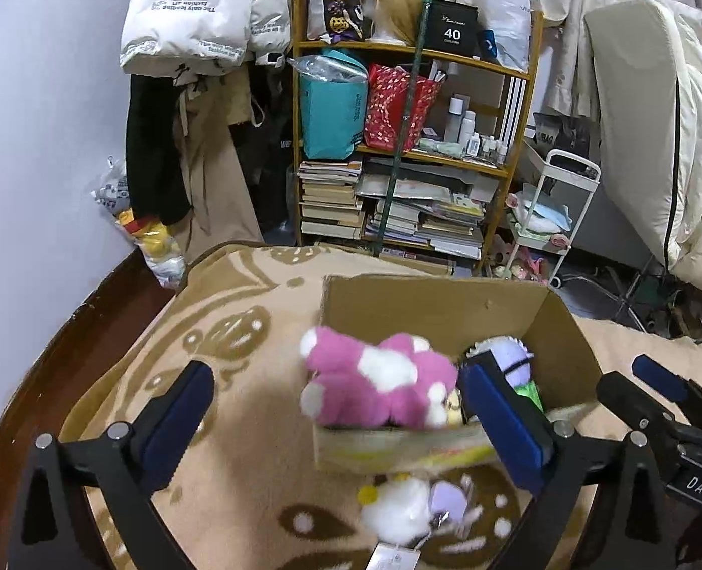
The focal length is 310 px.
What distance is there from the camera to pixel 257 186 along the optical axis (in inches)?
39.64

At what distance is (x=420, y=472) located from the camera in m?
0.237

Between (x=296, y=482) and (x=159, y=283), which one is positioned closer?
(x=296, y=482)

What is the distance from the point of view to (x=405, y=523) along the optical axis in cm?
17.8

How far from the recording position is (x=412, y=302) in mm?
290

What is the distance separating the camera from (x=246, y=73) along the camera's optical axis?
2.396ft

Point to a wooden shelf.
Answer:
(411, 149)

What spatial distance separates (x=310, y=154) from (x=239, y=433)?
812mm

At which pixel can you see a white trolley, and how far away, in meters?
(551,215), 0.796 meters

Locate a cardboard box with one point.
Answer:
[436,300]

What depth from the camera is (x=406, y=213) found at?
1009mm

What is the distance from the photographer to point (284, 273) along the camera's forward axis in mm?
449

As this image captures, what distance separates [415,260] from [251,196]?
2.043ft

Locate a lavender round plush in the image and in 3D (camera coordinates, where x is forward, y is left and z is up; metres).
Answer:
(513, 358), at (0.277, -0.165, -0.075)

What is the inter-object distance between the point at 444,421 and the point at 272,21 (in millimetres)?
858

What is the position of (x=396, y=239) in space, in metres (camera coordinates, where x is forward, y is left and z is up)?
(1.053, -0.157, 0.158)

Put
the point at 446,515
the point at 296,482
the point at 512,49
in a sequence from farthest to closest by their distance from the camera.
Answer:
the point at 512,49 → the point at 296,482 → the point at 446,515

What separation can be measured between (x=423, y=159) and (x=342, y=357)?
82.8 cm

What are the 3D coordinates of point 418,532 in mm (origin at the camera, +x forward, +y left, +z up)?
(176, -53, -189)

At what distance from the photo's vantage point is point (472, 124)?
856mm
